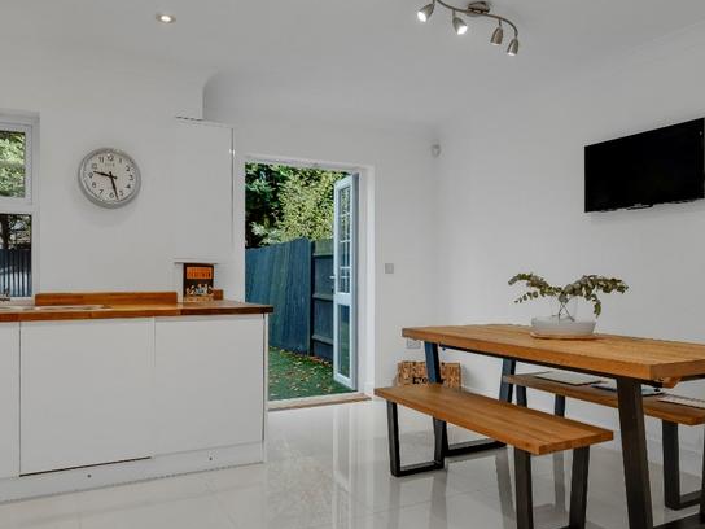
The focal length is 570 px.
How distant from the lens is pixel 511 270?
15.1 ft

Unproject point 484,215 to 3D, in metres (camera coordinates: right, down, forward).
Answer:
(1.12, -0.41, 4.94)

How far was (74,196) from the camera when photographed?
3.44 meters

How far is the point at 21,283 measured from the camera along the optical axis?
3.47 meters

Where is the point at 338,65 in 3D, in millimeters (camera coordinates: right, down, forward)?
(-98, -1326, 3906)

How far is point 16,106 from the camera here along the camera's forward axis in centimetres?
332

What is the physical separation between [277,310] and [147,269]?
4.78 meters

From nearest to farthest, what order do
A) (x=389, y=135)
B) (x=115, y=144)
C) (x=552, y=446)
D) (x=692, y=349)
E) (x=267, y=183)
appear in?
(x=552, y=446) < (x=692, y=349) < (x=115, y=144) < (x=389, y=135) < (x=267, y=183)

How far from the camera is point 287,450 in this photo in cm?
360

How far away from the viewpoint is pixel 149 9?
308 centimetres

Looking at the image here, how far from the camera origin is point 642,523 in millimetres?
2279

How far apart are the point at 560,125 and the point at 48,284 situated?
3.61 m

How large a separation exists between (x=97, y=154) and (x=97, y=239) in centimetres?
51

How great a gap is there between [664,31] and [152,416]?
3641 millimetres

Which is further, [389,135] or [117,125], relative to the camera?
[389,135]

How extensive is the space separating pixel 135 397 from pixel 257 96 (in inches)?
99.8

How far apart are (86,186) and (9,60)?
0.80m

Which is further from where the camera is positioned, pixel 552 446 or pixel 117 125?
pixel 117 125

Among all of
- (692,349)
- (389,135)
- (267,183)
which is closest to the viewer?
(692,349)

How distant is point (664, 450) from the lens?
8.78ft

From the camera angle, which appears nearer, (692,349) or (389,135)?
(692,349)

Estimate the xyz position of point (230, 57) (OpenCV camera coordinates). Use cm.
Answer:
(-79, -131, 371)

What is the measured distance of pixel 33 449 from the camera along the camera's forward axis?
2736 mm
